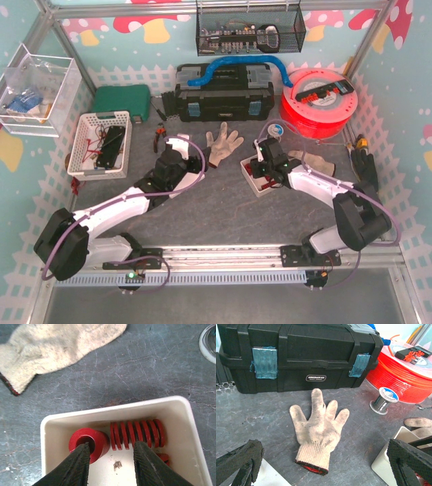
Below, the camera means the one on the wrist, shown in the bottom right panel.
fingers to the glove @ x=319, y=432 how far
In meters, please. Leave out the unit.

0.198

